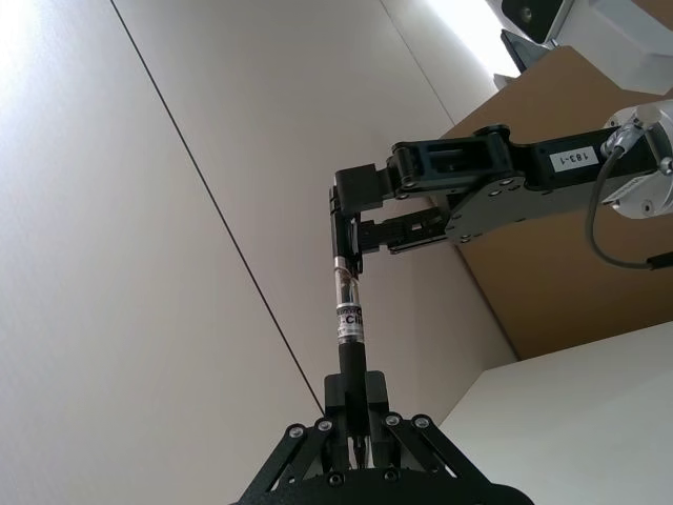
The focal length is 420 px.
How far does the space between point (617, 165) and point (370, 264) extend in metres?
0.624

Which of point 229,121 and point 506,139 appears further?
point 229,121

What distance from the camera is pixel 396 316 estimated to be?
0.793 m

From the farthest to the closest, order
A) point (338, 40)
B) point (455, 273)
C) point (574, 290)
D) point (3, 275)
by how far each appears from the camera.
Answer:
point (338, 40) → point (455, 273) → point (574, 290) → point (3, 275)

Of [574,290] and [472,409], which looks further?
[574,290]

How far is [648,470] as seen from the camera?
0.396 metres

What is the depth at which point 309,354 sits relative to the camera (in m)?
0.632

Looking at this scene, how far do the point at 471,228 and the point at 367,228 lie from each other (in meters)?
0.059

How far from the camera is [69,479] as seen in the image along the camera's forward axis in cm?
39.3

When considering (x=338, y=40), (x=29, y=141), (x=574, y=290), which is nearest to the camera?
(x=29, y=141)

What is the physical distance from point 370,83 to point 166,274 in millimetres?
828

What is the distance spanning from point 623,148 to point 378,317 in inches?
23.52

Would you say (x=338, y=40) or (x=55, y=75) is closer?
(x=55, y=75)

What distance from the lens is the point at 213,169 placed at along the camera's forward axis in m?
0.670

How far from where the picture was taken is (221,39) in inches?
32.15

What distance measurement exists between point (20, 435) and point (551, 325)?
0.916 metres

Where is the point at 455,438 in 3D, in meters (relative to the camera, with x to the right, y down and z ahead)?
(0.189, 0.308, 0.661)

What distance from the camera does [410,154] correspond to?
17.3 centimetres

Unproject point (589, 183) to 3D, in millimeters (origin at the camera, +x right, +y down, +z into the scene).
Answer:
(122, -30, 199)

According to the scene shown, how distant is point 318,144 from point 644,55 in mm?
687

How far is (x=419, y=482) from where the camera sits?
10.8 centimetres

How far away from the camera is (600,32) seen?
23.9 cm

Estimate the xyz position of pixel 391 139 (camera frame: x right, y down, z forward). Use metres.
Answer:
(0.138, -0.277, 1.076)
